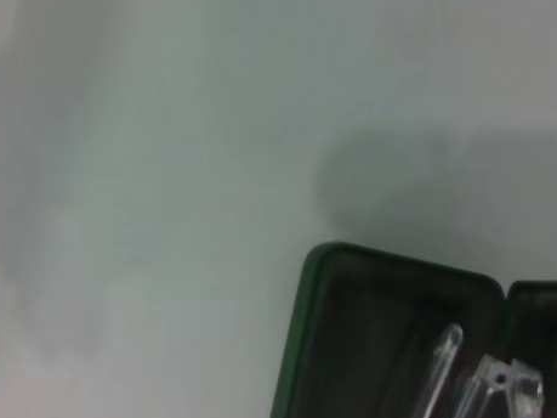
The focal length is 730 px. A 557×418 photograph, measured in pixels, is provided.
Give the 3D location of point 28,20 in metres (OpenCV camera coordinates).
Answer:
(-0.076, -0.058, 0.222)

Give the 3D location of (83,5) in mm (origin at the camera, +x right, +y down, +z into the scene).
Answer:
(-61, -63, 227)

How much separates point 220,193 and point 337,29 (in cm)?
6.9

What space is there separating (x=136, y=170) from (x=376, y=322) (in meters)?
0.091

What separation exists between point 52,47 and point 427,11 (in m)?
0.128

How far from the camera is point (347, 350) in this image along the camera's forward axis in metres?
0.235

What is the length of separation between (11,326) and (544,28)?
21.0 cm

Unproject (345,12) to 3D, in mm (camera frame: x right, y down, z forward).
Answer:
(23, -67, 251)

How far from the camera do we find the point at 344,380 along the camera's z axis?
0.235 metres

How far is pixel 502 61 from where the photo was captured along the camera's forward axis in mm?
267

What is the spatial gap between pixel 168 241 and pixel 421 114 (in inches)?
3.87

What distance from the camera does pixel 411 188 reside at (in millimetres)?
256

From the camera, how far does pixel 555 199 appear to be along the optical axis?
27.1 centimetres

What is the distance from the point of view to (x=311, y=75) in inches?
9.71

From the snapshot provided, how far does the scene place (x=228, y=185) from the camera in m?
0.237

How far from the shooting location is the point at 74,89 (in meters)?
0.225

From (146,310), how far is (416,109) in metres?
0.114

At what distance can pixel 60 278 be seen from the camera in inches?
8.80
